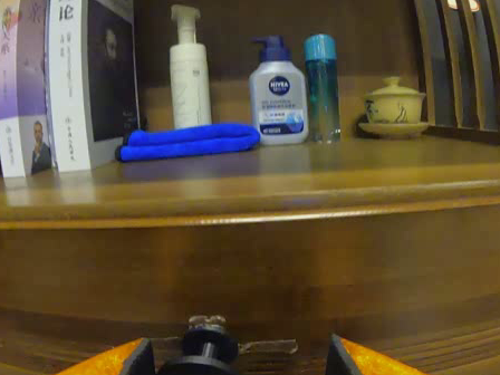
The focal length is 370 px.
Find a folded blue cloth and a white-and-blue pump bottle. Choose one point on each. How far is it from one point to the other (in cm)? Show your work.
Folded blue cloth: pixel (189, 142), depth ≈ 34.2 cm
White-and-blue pump bottle: pixel (278, 95), depth ≈ 37.4 cm
Gap across the image ≈ 10.9 cm
Depth gap = 37.4 − 34.2 = 3.2 cm
Distance = √(gap across the image² + depth gap²) = √(10.9² + 3.2²) = 11.4 cm
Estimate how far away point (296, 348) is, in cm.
16.3
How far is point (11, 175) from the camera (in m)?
0.296
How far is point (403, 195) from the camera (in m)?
0.148
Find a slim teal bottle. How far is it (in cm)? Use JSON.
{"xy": [321, 84], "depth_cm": 38.4}
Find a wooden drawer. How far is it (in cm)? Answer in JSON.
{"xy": [250, 287], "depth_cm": 15.5}
